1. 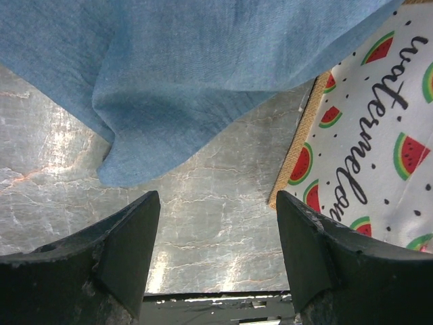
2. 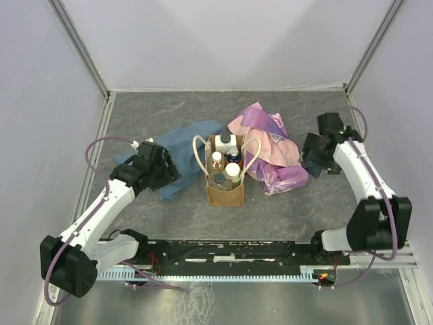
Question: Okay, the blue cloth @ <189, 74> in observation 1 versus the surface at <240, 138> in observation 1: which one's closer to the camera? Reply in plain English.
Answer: The blue cloth @ <189, 74> in observation 1, it seems.

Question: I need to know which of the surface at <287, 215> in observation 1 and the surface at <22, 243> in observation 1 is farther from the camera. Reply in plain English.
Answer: The surface at <22, 243> in observation 1 is more distant.

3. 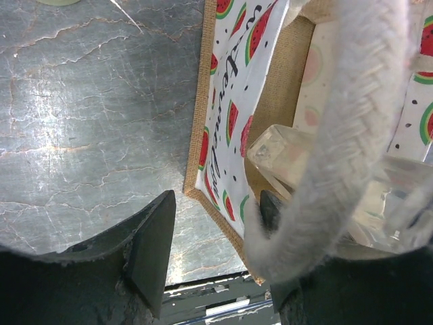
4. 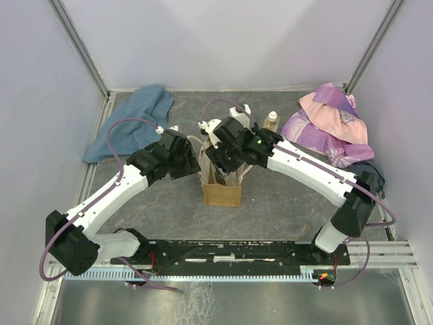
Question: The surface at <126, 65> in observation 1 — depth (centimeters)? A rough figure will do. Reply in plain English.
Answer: Depth: 16cm.

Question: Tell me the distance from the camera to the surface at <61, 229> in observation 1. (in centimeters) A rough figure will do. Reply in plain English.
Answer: Depth: 23cm.

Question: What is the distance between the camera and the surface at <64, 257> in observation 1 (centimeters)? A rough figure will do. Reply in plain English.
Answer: The surface at <64, 257> in observation 1 sits about 6cm away.

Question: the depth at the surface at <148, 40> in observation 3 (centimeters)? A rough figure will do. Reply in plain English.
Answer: I'd estimate 24cm.

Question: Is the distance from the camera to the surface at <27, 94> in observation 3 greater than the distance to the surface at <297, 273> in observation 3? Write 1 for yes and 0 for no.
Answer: 1

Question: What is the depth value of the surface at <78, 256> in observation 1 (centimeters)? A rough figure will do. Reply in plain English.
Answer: 6cm from the camera.

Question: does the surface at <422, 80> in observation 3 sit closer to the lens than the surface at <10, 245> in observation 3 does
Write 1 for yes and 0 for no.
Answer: 1

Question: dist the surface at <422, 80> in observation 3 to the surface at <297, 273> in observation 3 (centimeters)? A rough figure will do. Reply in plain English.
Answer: Estimated: 21cm.

